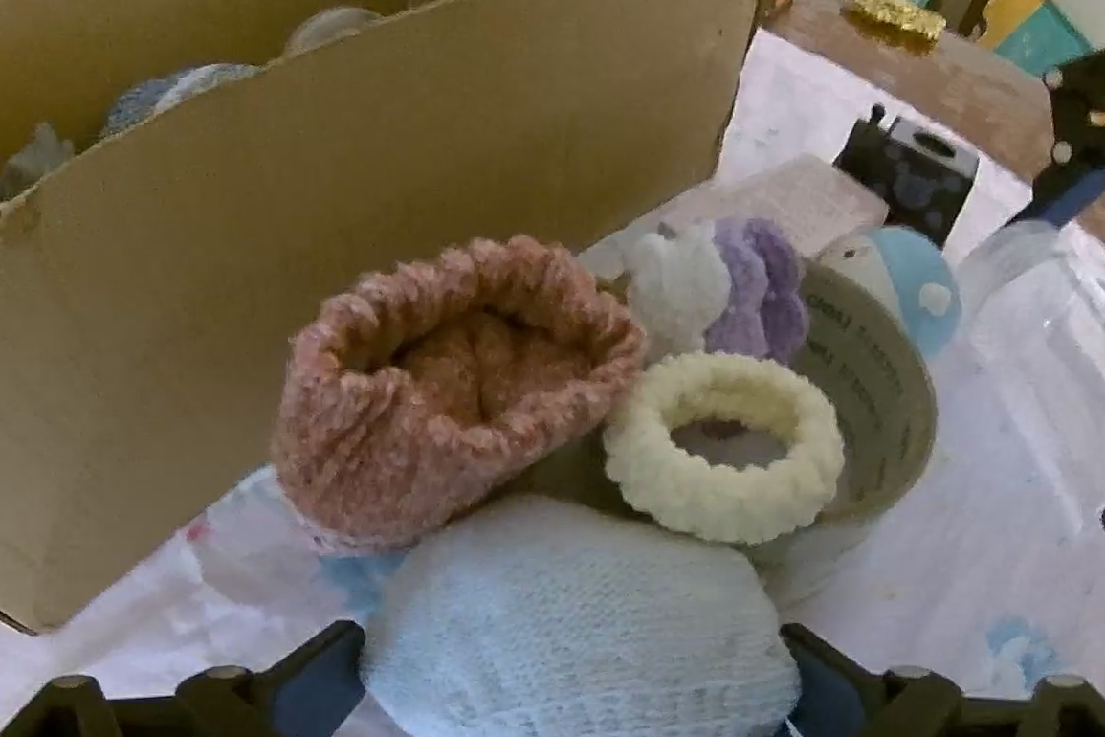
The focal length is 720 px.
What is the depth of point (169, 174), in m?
0.105
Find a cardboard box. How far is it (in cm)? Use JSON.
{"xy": [39, 395], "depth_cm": 11.4}
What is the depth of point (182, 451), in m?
0.157
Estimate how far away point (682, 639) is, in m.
0.112
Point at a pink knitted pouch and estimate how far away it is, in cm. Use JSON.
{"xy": [453, 369], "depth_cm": 11.8}
